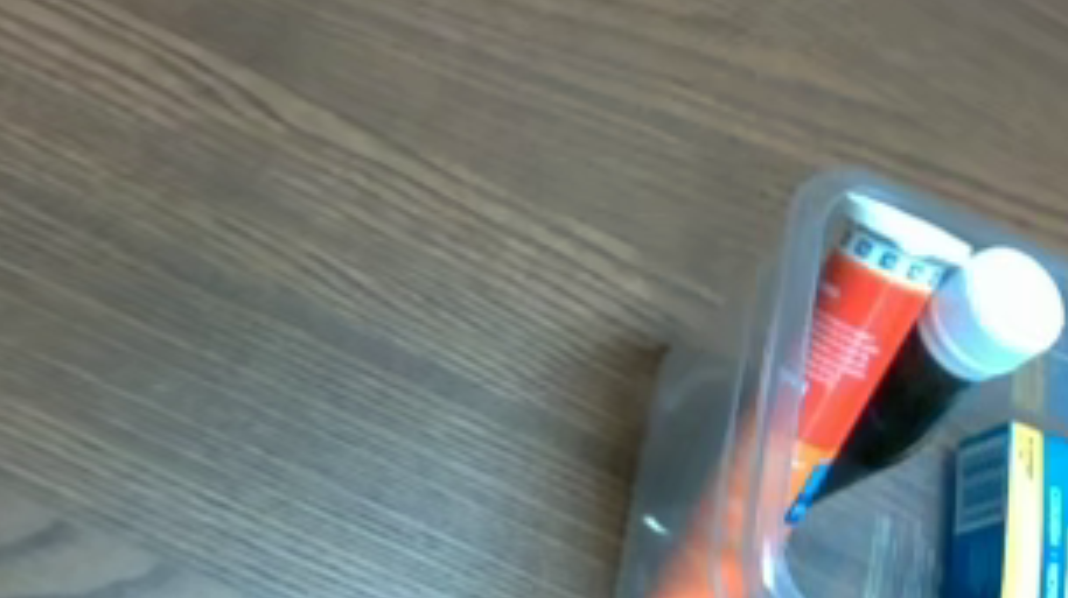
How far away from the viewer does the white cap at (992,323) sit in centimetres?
roughly 29.0 cm
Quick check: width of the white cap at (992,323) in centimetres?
roughly 3.4 cm
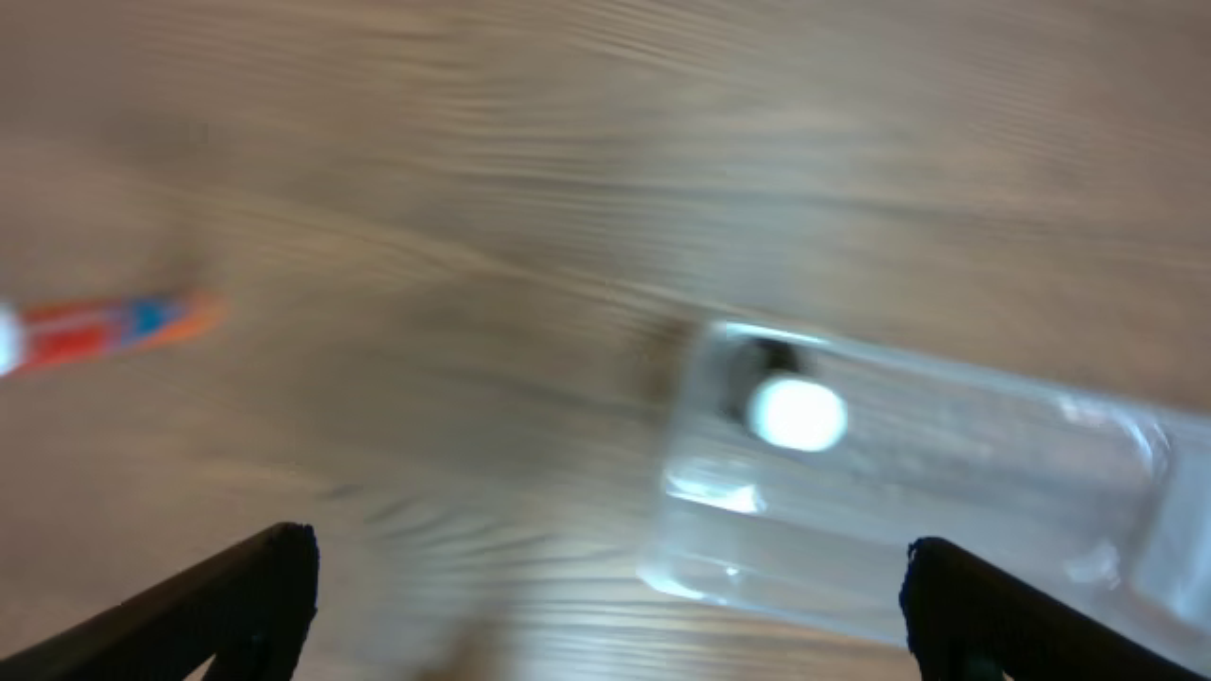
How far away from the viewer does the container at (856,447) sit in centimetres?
roughly 37.2 cm
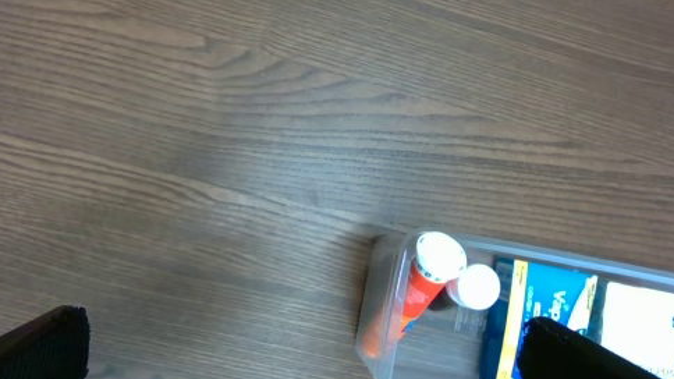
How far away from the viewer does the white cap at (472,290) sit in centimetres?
roughly 29.4 cm
